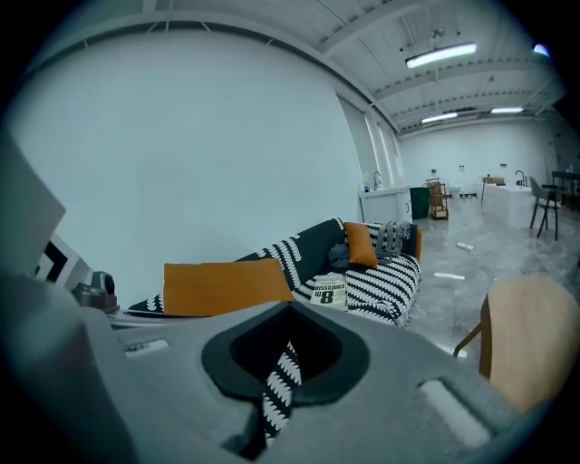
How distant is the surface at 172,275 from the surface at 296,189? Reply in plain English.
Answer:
~849 millimetres
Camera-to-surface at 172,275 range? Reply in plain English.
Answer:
398 millimetres, roughly.
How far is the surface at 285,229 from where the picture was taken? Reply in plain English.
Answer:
I'd say 879 millimetres.
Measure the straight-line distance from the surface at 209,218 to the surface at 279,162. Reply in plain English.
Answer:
Approximately 561 millimetres.
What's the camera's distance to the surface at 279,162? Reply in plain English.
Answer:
About 845 millimetres from the camera.
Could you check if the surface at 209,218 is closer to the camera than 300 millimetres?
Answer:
No
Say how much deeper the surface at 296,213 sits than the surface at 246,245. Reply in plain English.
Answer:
Roughly 207 millimetres farther from the camera.
